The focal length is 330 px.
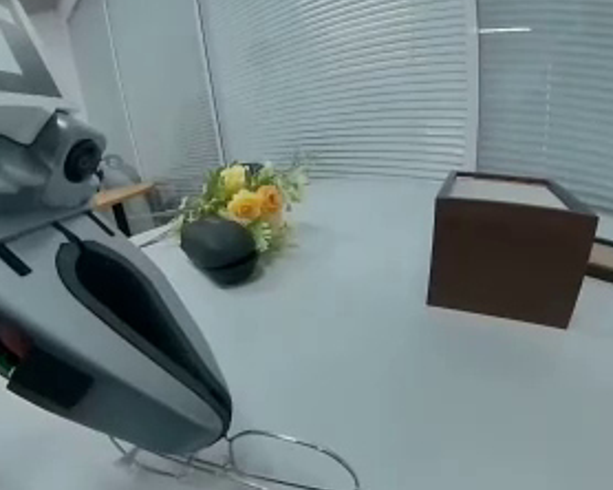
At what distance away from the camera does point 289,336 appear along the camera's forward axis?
270 mm

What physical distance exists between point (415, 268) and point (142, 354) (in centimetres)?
33.3

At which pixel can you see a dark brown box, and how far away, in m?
(514,252), 0.252 m

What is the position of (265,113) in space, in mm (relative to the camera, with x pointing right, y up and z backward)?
(-146, 503, -1299)

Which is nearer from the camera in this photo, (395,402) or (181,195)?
(395,402)

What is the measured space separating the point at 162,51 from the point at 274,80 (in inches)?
35.14

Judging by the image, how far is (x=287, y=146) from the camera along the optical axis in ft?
4.164

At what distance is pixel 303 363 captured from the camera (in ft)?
0.767

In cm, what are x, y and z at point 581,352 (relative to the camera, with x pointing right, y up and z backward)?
(21.7, -6.7, -21.7)

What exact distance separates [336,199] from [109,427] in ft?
2.304

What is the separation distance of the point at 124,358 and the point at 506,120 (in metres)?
0.920

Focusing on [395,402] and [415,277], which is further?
[415,277]

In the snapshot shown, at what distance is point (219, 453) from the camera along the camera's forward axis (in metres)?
0.157

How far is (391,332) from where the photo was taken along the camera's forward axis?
26.3 centimetres

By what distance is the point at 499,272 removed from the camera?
0.261 meters

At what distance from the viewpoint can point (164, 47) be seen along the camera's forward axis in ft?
5.414

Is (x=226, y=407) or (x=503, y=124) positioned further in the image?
(x=503, y=124)

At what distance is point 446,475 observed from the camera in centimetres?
13.5

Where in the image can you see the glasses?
(272,442)
